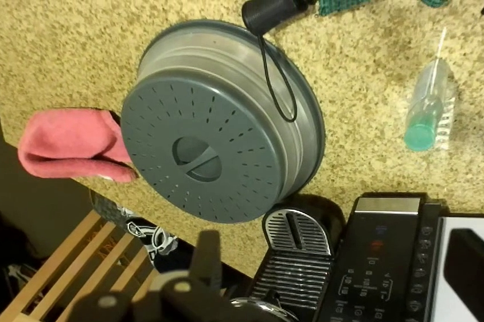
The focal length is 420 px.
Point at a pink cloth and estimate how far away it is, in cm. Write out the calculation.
Position in the image: (71, 142)
Opposite edges: (76, 176), (80, 108)
Size in pixels = sqrt((80 - 76)**2 + (176 - 108)**2) = 68 px
Real size ~ 11.0 cm
Distance from the camera = focal length * real size / size in pixels = 420 * 11.0 / 68 = 67.9 cm
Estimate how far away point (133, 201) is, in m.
0.755
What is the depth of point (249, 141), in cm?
44.8
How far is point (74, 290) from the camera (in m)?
1.150
